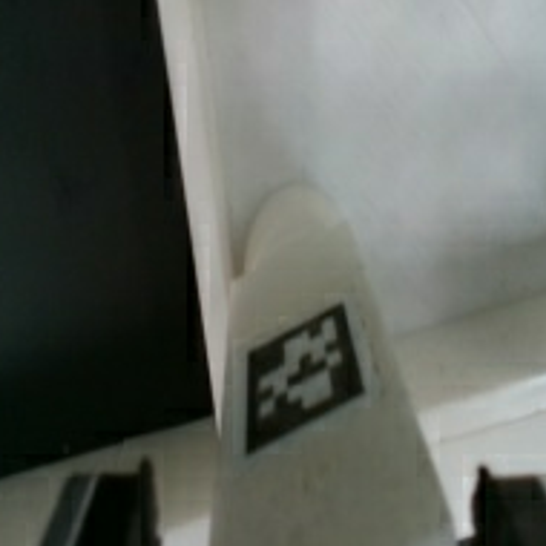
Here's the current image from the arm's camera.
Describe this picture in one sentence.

A pale, elongated object with a black-and-white square marker on it points into a whitish area edged by a pale strip, with a dark area on the left and dark gripper parts at the bottom corners.

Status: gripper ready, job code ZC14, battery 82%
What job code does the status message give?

ZC14

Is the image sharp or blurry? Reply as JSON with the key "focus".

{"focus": "blurry"}

Please tell me the depth of the point @ (317, 380) as seen from the camera. [cm]

approx. 8.0cm

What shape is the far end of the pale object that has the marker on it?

Its far end is rounded.

The panel @ (389, 93) is how far from the point @ (317, 380)? [cm]

approx. 7.4cm

